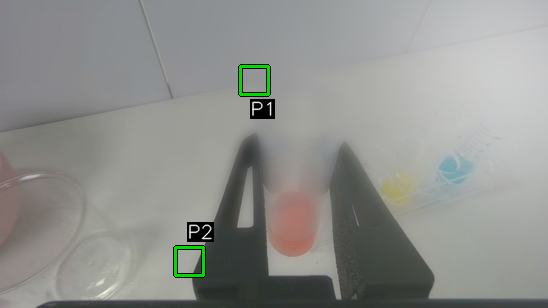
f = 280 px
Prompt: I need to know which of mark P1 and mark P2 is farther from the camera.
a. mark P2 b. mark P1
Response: b.

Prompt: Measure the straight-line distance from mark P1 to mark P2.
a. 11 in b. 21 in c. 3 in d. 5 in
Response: a.

